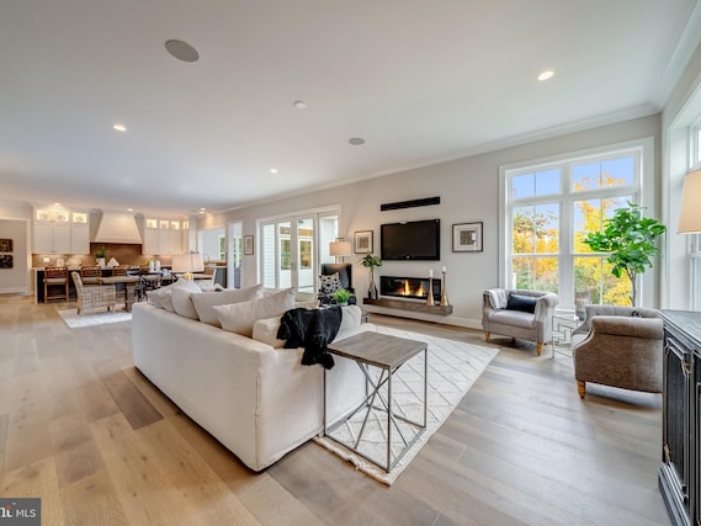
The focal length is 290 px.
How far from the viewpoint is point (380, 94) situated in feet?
9.68

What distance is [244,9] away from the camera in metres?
1.91

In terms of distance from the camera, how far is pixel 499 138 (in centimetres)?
408

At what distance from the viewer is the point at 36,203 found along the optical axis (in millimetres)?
8058

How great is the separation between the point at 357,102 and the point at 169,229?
9.99 metres

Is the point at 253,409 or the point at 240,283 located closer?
the point at 253,409

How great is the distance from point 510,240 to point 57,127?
6.21 metres

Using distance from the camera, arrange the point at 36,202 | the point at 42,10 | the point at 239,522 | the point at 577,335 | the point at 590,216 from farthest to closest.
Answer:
the point at 36,202
the point at 590,216
the point at 577,335
the point at 42,10
the point at 239,522

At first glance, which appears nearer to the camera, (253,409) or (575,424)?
(253,409)

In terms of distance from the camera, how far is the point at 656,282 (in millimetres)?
3296

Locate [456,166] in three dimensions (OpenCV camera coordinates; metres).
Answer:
(1.73, -1.57, 4.71)

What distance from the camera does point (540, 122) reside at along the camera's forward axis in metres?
3.62

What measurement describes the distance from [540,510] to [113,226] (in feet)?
39.0

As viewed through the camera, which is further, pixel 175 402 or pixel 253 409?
pixel 175 402

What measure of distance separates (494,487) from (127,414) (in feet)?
8.19

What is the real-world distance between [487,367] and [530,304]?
4.13 feet

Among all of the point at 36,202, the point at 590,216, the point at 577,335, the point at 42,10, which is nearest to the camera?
the point at 42,10

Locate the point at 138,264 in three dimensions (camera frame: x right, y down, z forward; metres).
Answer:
(-7.44, 0.04, 10.12)

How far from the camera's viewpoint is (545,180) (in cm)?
410

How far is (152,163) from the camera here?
489 cm

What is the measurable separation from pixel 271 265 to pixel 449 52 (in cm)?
677

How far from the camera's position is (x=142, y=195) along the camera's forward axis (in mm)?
7172

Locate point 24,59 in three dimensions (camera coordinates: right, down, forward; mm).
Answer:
(-2676, -1668, 2361)
